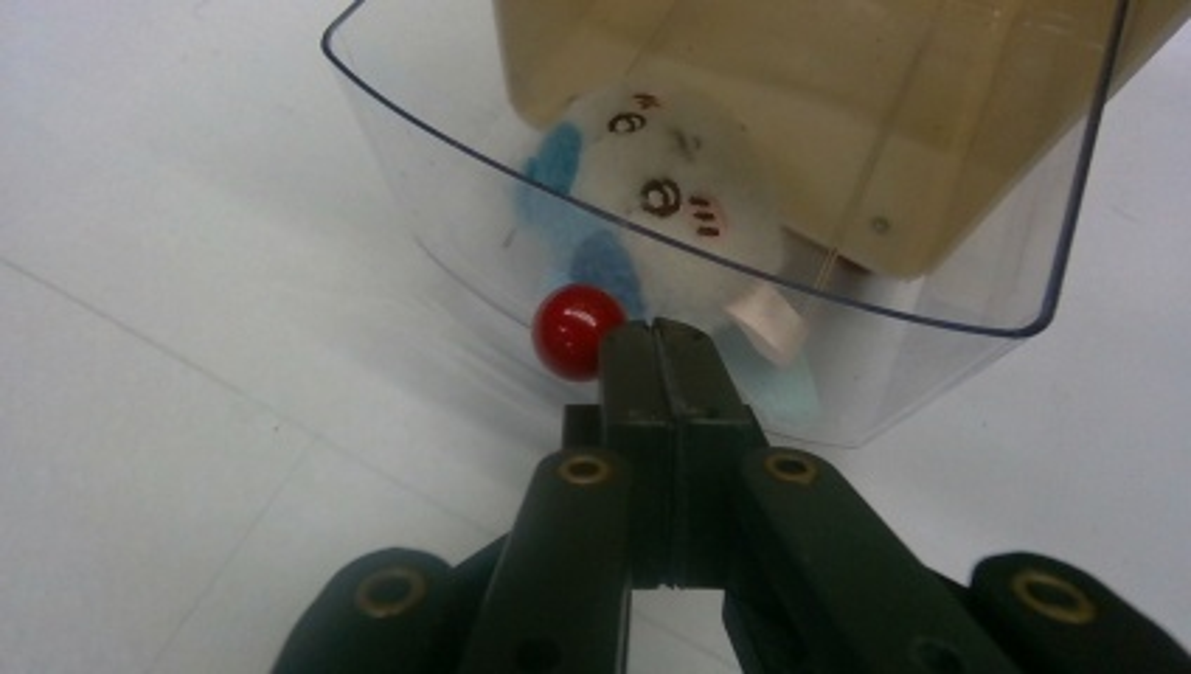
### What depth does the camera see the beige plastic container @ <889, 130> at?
approximately 17.5cm

